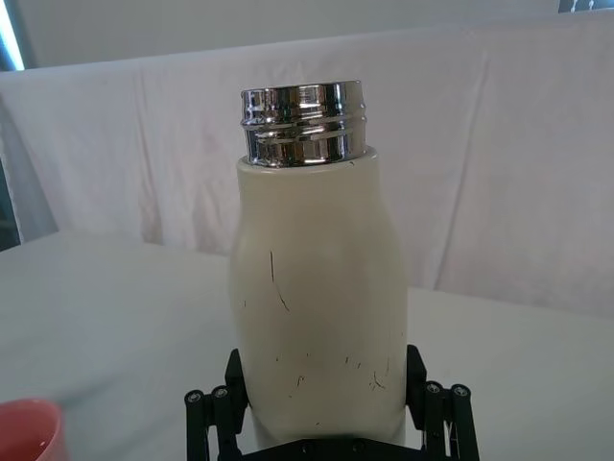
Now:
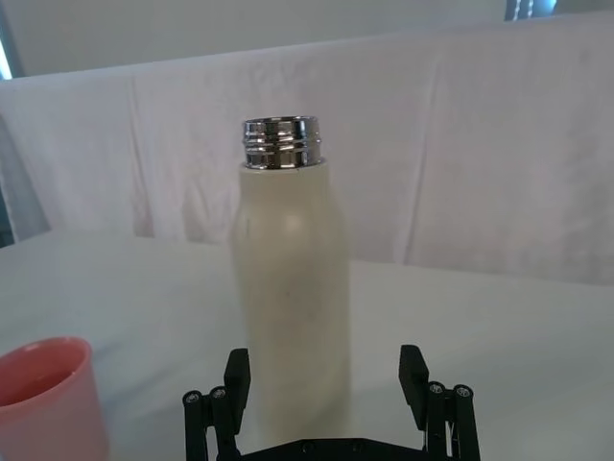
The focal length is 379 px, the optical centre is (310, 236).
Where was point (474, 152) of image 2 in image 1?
[523, 165]
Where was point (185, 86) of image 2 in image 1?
[198, 83]
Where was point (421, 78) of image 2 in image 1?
[465, 79]
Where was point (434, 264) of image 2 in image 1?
[468, 289]
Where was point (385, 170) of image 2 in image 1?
[417, 182]
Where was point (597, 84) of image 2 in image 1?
out of view
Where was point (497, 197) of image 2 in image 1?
[548, 218]
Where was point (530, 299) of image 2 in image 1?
[589, 343]
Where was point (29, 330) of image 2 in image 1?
[16, 356]
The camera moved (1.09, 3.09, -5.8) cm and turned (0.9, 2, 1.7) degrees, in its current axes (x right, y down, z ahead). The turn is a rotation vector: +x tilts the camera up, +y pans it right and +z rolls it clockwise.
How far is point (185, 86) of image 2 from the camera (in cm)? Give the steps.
In image 1: (198, 83)
Lens distortion: small
Corrected for the turn = (198, 83) rotated by (-0.9, -2, -1.7) degrees = (180, 92)
Shift in y = 92 - 86 = 6 px, too small to triangulate
Depth by eye ~ 64.4 cm
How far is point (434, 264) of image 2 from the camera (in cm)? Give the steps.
In image 1: (468, 289)
Lens distortion: small
Corrected for the turn = (468, 289) rotated by (-0.9, -2, -1.7) degrees = (455, 290)
Shift in y = 290 - 264 = 26 px
Pixels from centre = 290 - 236 = 54 px
Depth = (focal length * move down - pixels from centre * move ahead) / shift = (379 * 3.09 - 54 * (-5.8)) / 26 = (1171.11 - (-313.2)) / 26 = 1484.31 / 26 = 57.1 cm
